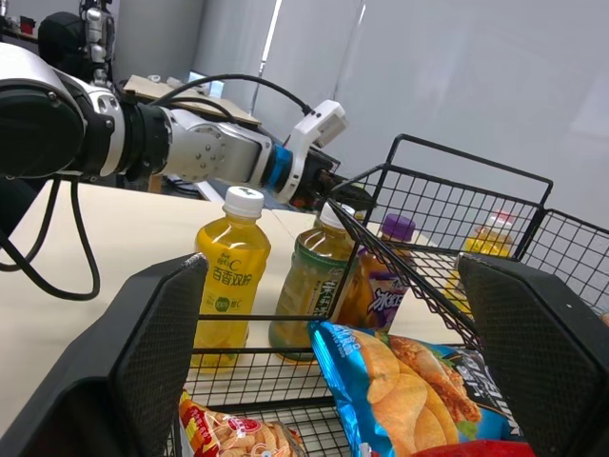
Q: In this photo, does the spot at pixel (x=452, y=404) lie less than 50 cm from the point the shot was taken from?
A. No
B. Yes
A: B.
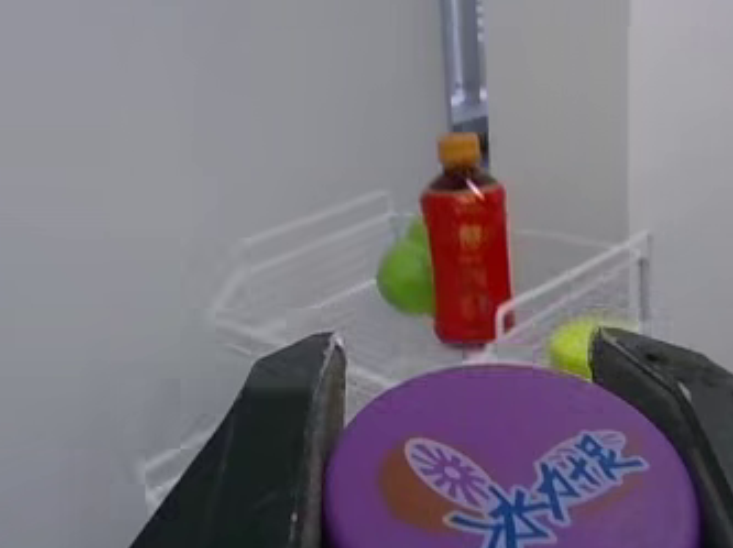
Q: In this photo, does the spot at pixel (x=690, y=104) lie less than 130 cm from the point the shot was taken from?
A. No
B. Yes
A: B.
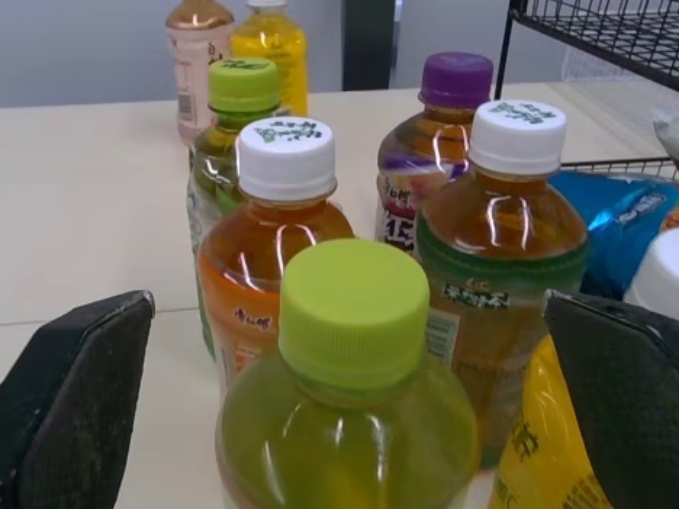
Q: In this photo, does the spot at pixel (x=572, y=506) lie less than 30 cm from the point the shot was taken from?
A. Yes
B. No
A: A.
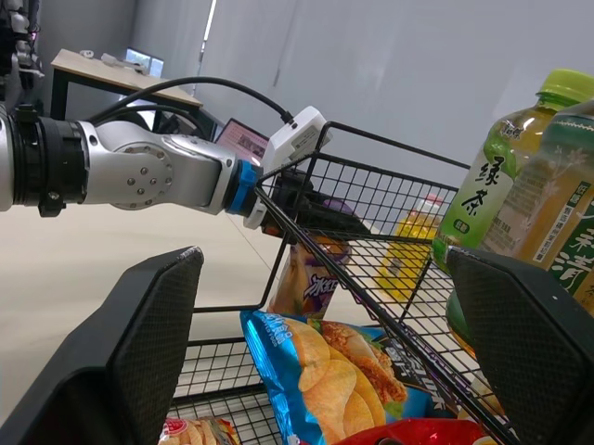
Q: In this photo, does the spot at pixel (x=369, y=339) lie less than 20 cm from the point the shot was taken from?
A. Yes
B. No
A: B.
